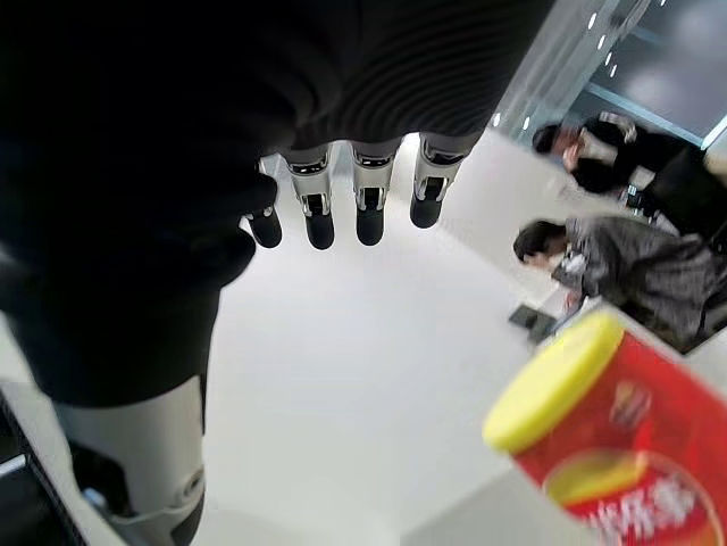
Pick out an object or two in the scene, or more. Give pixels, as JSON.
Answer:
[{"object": "can", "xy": [601, 456]}]

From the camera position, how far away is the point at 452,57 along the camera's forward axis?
0.06m

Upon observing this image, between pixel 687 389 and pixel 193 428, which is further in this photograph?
pixel 687 389

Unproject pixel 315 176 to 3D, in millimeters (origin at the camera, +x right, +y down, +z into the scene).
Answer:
(-11, -43, 135)

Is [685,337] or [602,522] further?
[685,337]

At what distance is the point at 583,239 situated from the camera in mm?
1587

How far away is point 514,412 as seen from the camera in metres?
0.16

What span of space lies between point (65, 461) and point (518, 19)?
1036 mm

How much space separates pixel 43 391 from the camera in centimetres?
5.4

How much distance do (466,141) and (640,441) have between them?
0.438ft

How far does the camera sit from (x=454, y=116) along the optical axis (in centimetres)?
7.4

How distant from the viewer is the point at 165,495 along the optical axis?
2.57 inches

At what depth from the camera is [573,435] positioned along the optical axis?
144mm

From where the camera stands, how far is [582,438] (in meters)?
0.14

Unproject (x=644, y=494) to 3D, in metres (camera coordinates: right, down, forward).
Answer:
(0.114, 0.077, 0.134)

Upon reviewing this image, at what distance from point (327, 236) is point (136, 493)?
142 mm

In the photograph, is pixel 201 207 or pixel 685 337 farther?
pixel 685 337
